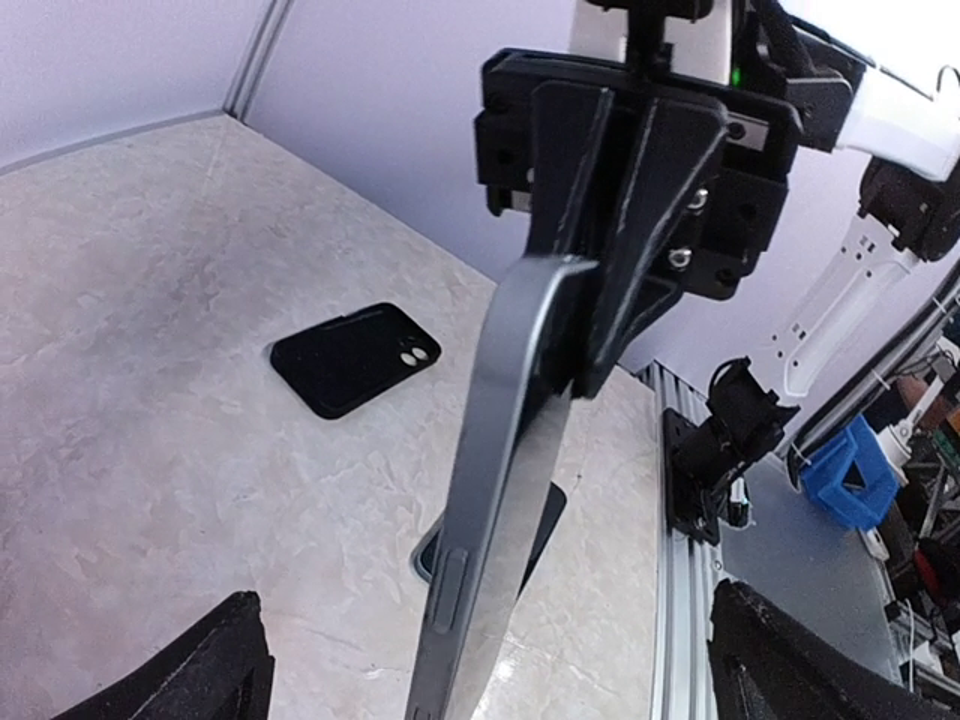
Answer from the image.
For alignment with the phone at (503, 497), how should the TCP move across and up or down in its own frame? right by 0.1 inches, then up by 1.4 inches
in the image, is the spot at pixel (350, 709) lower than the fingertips yes
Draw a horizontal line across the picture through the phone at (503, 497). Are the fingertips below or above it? below
